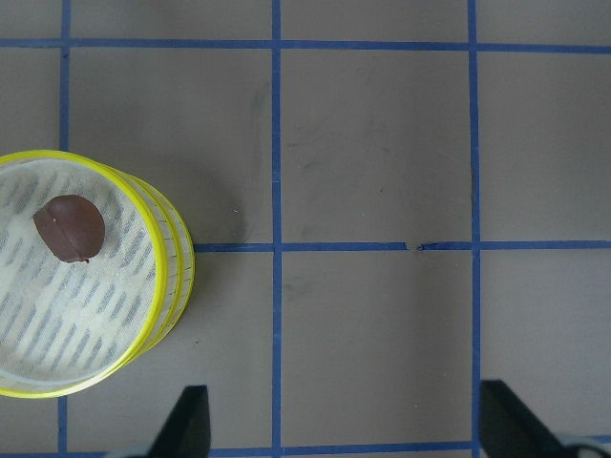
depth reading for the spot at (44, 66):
500 mm
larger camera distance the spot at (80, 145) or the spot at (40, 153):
the spot at (80, 145)
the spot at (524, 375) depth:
527 mm
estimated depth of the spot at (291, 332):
514 mm
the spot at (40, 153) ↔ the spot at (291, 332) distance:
312 mm
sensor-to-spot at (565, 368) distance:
530 mm
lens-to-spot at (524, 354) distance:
527 mm
